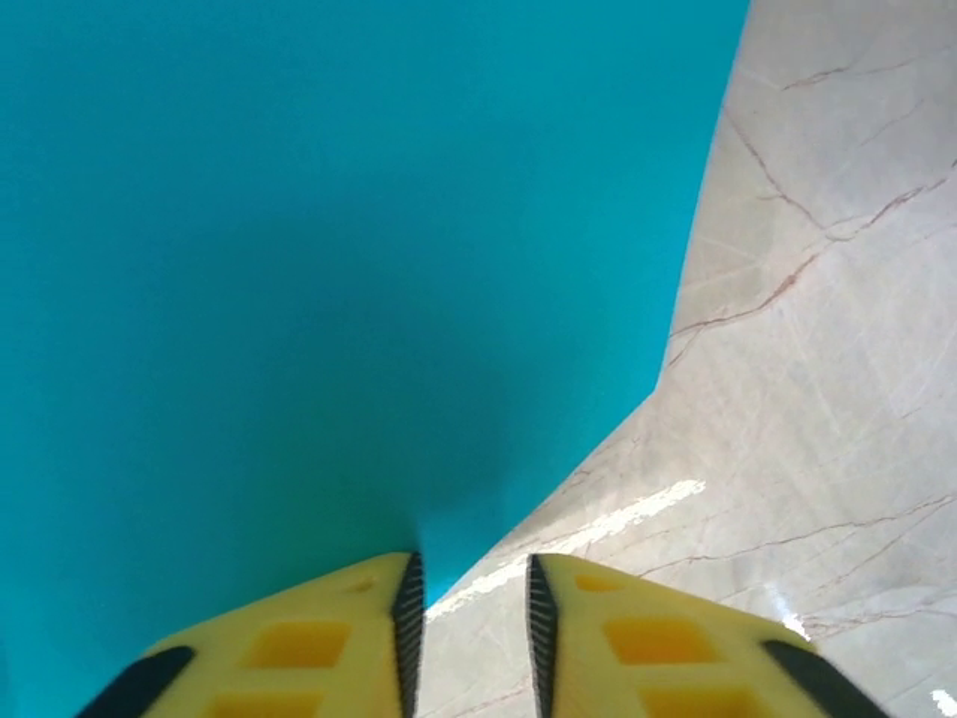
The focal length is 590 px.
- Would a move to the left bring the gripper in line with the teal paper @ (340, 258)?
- Yes
